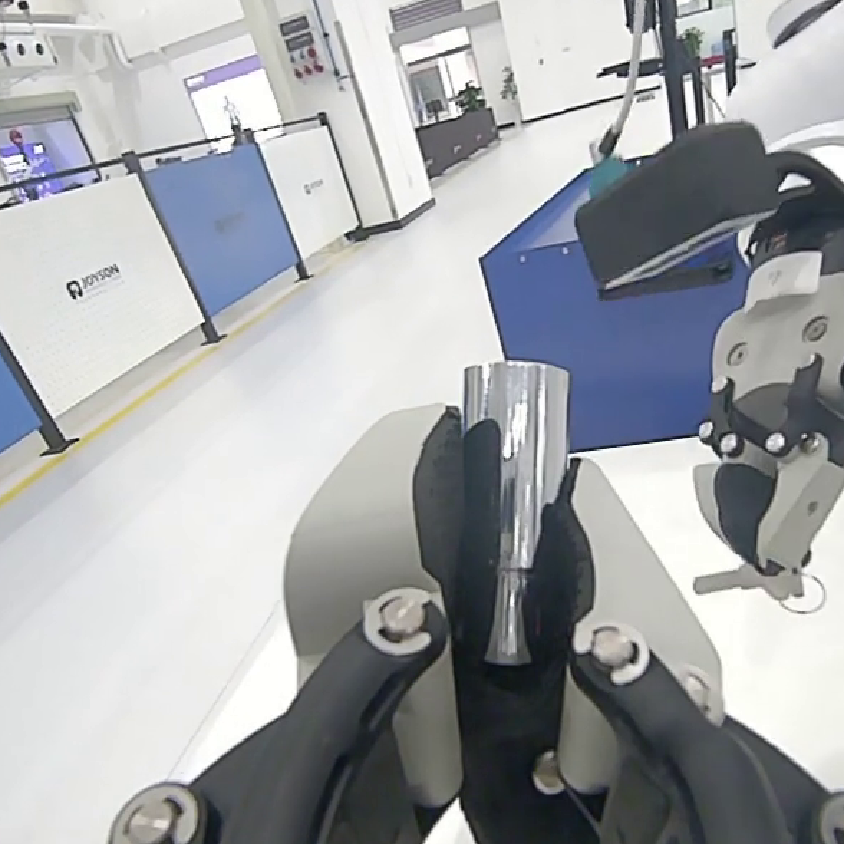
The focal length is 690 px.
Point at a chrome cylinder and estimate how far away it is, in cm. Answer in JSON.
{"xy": [521, 396], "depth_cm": 11.4}
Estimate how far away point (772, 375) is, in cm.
27.8
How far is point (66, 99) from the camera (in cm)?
578.4
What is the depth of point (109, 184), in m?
3.880
